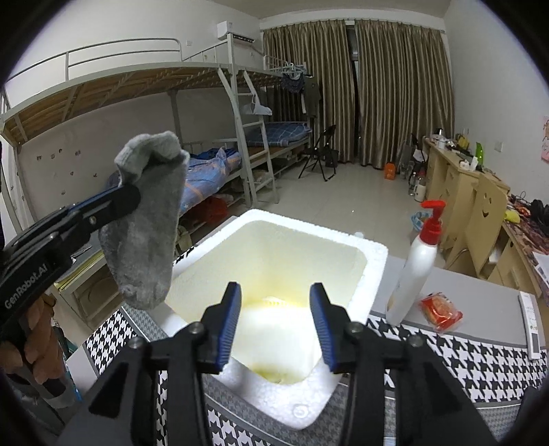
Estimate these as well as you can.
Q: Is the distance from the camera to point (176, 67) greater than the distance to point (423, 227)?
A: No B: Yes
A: B
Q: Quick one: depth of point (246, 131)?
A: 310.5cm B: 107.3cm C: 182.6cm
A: A
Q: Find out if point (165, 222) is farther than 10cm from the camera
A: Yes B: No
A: A
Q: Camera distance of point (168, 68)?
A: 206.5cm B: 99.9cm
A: B
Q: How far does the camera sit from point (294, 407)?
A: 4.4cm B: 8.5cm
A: B
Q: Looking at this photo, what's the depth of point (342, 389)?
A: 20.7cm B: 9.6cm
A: A
